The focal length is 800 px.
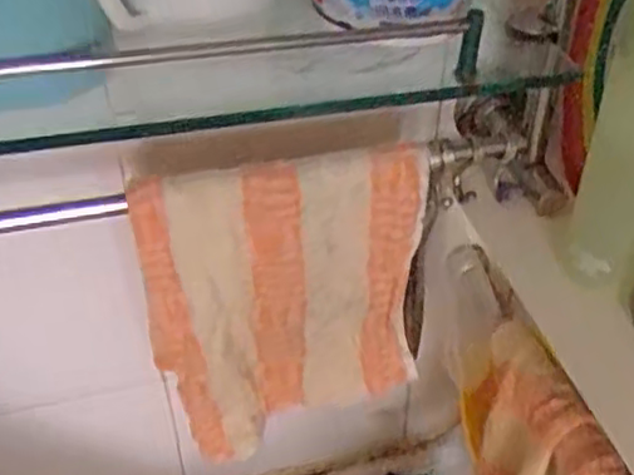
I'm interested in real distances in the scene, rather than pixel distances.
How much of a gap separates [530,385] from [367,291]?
0.110 meters

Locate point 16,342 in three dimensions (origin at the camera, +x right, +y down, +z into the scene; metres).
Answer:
(-0.196, 0.070, 0.543)

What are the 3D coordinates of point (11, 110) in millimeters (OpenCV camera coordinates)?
(-124, -51, 339)

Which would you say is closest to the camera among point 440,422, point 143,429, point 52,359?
point 52,359

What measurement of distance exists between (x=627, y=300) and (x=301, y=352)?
19.4 centimetres

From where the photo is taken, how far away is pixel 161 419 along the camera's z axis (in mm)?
615

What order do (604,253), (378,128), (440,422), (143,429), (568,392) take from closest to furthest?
(604,253) → (568,392) → (378,128) → (143,429) → (440,422)

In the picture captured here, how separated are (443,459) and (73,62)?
539 millimetres

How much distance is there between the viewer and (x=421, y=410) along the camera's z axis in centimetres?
68.0

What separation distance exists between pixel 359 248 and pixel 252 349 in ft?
0.288

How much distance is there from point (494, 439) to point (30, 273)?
299 mm

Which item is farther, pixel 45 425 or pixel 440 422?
pixel 440 422

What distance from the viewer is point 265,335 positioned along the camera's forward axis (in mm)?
484

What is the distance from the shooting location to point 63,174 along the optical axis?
1.515 ft

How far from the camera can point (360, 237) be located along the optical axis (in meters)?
0.451

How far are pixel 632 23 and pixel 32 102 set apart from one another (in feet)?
0.819

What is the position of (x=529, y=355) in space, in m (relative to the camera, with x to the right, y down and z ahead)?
(0.122, 0.068, 0.450)

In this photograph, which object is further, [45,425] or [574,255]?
[45,425]

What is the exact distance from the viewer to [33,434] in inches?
23.56

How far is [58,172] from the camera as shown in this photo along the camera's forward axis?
0.457 meters

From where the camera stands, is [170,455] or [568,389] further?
[170,455]

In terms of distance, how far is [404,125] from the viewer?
494mm

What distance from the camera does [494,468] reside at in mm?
479
